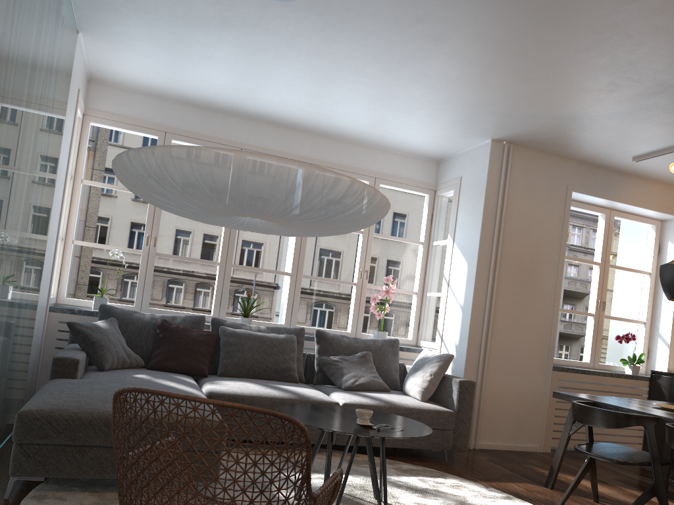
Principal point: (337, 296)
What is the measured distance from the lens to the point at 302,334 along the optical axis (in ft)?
16.6

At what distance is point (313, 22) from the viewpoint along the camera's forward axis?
141 inches

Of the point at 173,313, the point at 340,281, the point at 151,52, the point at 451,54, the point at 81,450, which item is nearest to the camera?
the point at 81,450

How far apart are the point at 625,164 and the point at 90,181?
488cm

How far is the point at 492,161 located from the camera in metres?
5.27

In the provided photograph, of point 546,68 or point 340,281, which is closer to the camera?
point 546,68

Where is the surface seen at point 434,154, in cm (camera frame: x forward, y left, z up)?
(595, -100, 145)

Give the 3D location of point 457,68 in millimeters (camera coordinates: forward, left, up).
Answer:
(3958, -817, 1549)

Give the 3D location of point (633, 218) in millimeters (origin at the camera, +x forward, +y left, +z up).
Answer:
(6121, -3118, 817)

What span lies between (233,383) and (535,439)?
295cm

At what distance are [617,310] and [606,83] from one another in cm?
1970

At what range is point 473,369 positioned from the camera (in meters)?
5.22

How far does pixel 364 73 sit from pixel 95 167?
5993cm

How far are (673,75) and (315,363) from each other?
333cm

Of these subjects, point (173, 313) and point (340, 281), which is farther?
point (340, 281)

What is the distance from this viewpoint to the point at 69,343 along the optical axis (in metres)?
4.47

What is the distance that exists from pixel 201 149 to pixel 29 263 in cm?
174

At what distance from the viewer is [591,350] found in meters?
5.95

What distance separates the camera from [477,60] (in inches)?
150

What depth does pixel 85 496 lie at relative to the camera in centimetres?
277

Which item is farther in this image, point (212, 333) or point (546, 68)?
point (212, 333)

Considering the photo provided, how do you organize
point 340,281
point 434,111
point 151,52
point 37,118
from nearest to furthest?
point 37,118 → point 151,52 → point 434,111 → point 340,281

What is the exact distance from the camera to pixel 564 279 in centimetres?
5671
